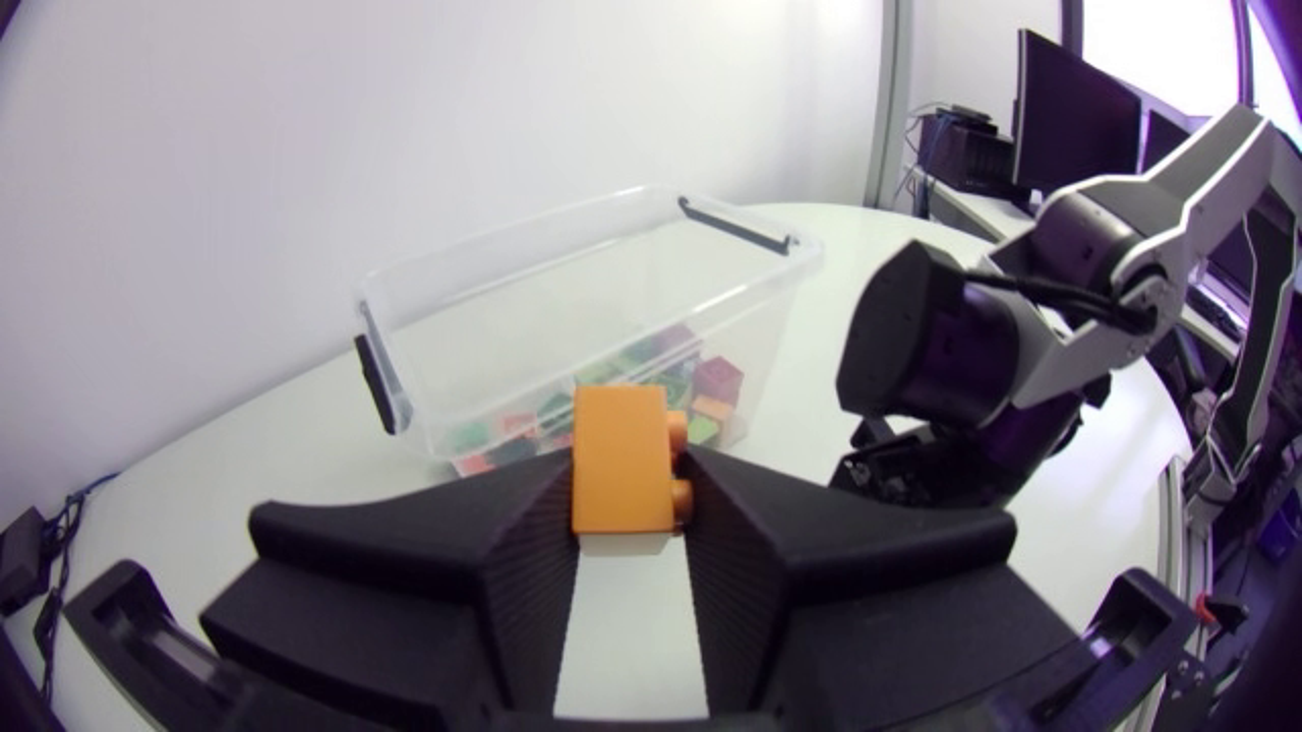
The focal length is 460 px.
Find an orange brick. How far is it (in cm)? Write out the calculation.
Pixel: (625, 466)
Edges: (572, 460), (676, 460)
Size in pixels = 676 − 572 = 104 px
True size ≈ 2.1 cm
Distance = focal length × true size / size in pixels = 460 × 2.1 / 104 = 9.3 cm
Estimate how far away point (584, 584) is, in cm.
27.7
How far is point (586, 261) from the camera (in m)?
0.388
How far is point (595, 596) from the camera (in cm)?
26.9
